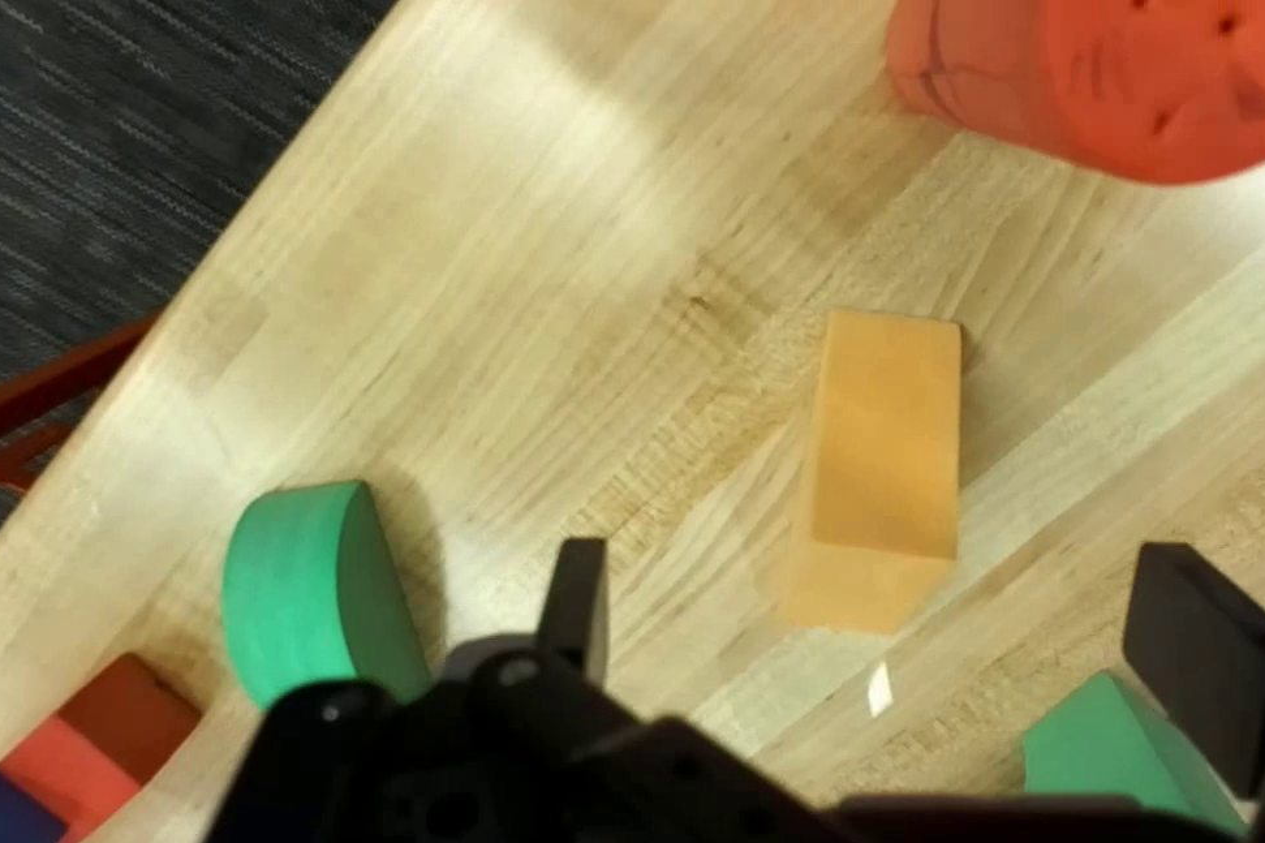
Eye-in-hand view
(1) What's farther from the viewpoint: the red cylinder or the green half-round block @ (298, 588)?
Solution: the green half-round block
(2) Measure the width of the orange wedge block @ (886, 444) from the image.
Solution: 0.040m
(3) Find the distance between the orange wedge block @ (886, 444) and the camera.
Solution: 0.253m
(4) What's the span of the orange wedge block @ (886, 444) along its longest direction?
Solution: 0.096m
